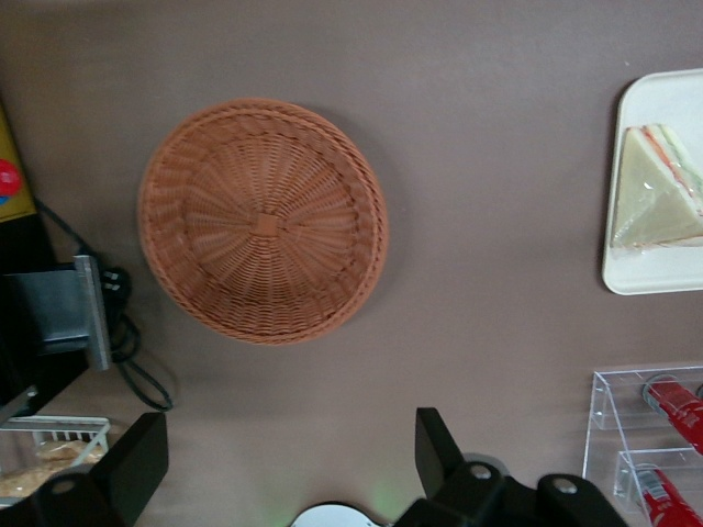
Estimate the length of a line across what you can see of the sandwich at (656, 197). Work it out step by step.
Real size ≈ 14.6 cm
Opposite edges: (656, 124), (656, 244)
Apparent size = 244 - 124 = 120 px
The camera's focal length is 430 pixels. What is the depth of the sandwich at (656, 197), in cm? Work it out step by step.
Depth = focal length * real size / apparent size = 430 * 14.6 / 120 = 52.3 cm
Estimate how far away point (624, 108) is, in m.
0.486
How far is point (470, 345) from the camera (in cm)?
59.5
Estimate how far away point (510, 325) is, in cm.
58.3
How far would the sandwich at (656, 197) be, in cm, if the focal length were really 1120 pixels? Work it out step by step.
Depth = focal length * real size / apparent size = 1120 * 14.6 / 120 = 136.3 cm
